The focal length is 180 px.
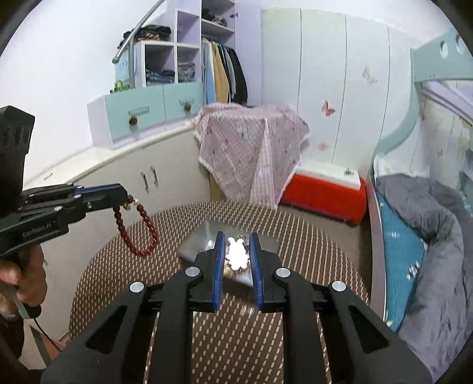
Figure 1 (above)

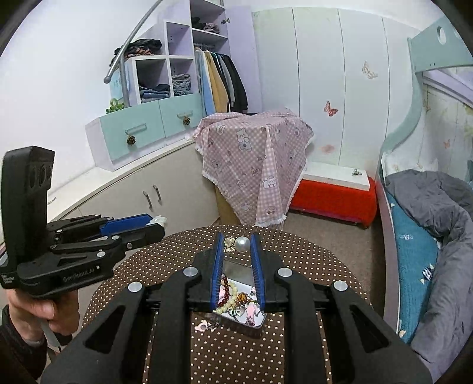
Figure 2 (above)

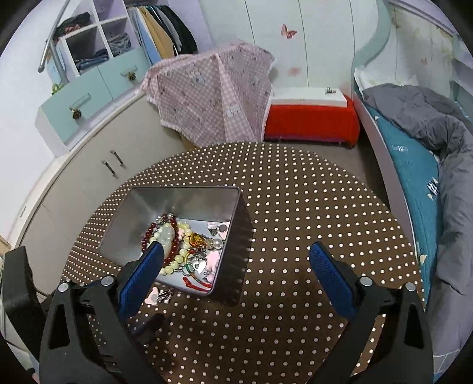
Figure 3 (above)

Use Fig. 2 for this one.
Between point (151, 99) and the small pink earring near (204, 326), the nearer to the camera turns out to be the small pink earring near (204, 326).
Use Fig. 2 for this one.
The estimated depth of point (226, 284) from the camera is 11.7 inches.
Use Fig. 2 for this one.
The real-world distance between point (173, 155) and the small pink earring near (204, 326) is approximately 34.9 inches.
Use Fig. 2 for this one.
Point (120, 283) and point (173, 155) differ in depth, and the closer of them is point (120, 283).
